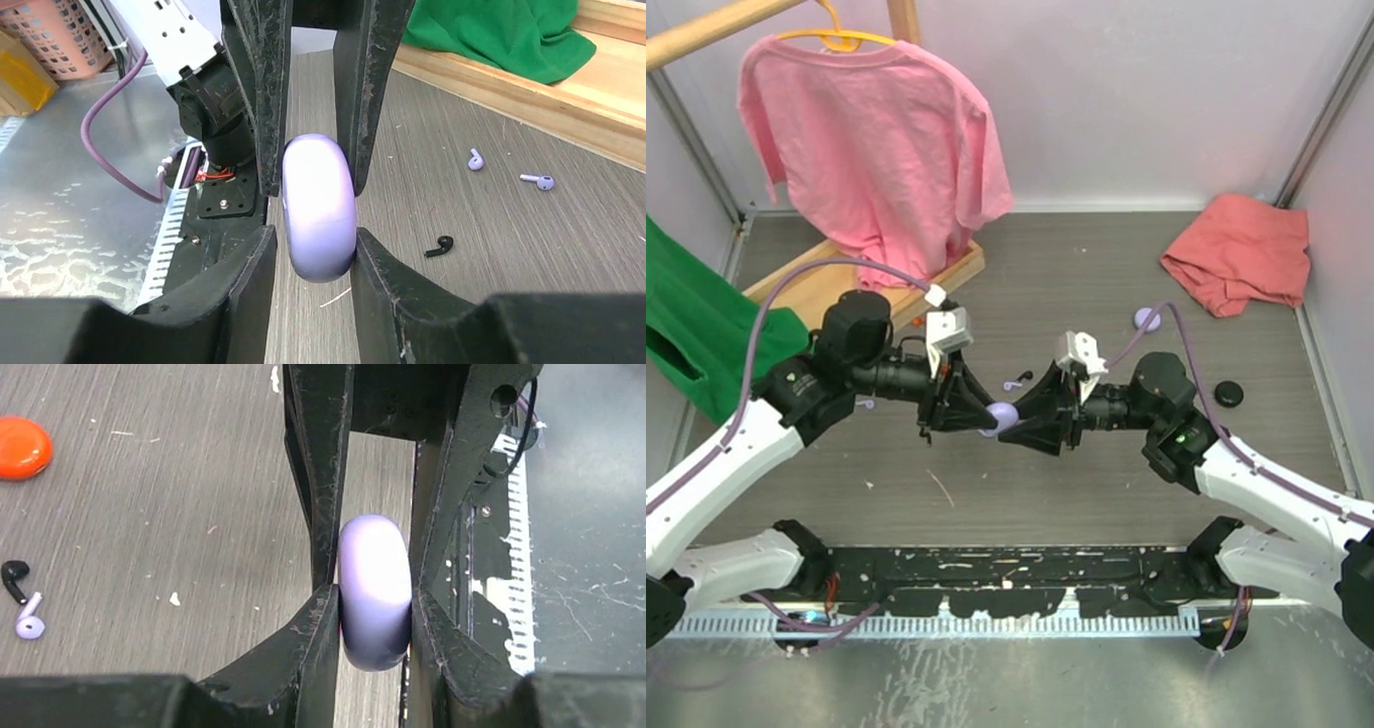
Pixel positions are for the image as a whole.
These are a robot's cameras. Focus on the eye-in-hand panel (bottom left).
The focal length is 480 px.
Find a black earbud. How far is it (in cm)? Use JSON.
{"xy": [15, 574], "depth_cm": 33.5}
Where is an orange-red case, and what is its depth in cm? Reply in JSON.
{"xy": [15, 449], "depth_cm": 35.3}
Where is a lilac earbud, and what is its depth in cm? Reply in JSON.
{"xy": [29, 620], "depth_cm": 32.5}
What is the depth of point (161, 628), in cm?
35.9
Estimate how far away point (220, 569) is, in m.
0.388
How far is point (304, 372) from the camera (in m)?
0.136
